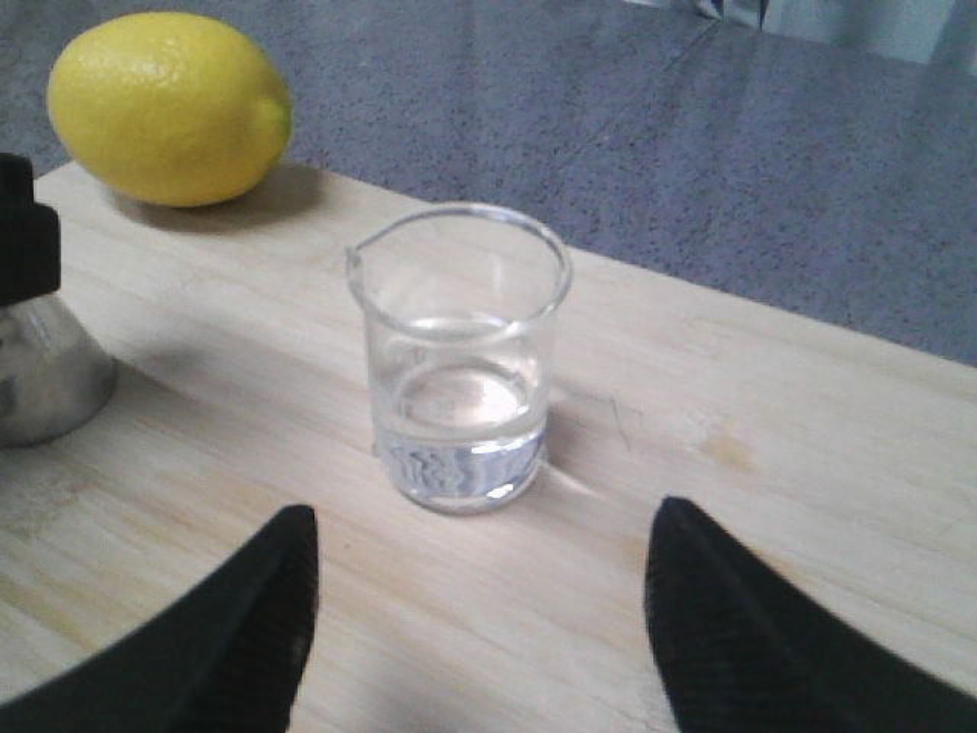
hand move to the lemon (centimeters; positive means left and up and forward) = (10, 6, 16)
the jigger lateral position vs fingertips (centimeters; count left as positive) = 12
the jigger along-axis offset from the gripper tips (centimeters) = 9
